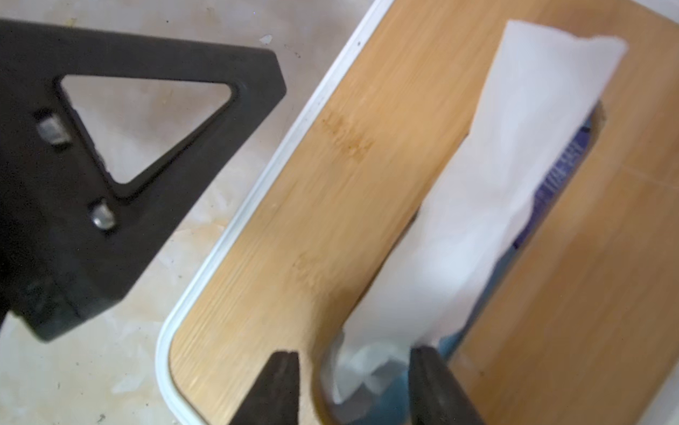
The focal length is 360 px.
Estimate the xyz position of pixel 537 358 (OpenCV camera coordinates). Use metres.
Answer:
(0.053, 0.036, 0.101)

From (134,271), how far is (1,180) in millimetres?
33

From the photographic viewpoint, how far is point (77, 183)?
0.085 m

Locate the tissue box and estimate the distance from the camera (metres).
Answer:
(639, 245), 0.095 metres

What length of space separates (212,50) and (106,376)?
17.5 cm

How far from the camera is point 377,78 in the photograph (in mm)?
114

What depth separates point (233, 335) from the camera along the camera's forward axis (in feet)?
0.401

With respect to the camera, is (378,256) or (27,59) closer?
(27,59)

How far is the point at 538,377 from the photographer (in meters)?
0.101

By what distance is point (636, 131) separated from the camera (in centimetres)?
9.5

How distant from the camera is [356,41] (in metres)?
0.115

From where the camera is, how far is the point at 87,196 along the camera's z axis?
0.285ft

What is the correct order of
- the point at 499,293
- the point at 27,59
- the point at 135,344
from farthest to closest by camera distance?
the point at 135,344, the point at 499,293, the point at 27,59

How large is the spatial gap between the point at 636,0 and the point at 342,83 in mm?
88

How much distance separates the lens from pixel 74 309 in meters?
0.089

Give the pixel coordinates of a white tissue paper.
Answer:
(517, 166)

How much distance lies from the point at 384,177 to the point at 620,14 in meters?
0.080

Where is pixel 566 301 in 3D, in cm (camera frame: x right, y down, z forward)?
(6.2, 2.2, 9.9)

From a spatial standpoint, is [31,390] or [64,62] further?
[31,390]
